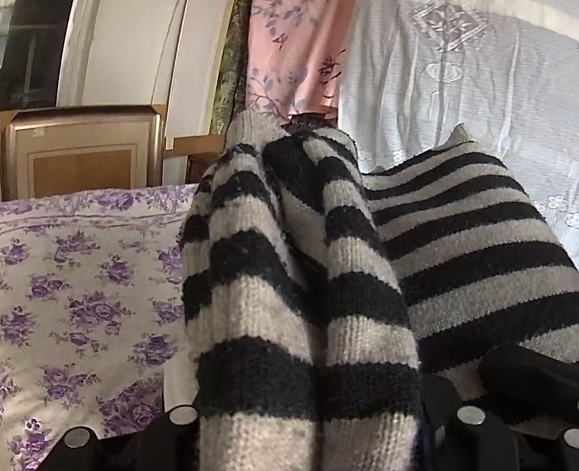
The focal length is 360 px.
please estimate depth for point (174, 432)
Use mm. about 74 millimeters
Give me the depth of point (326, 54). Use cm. about 113.8 centimeters
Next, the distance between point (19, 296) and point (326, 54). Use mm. about 1137 millimeters
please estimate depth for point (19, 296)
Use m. about 0.340 meters
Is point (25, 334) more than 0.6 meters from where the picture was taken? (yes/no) no
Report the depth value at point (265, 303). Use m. about 0.085 meters
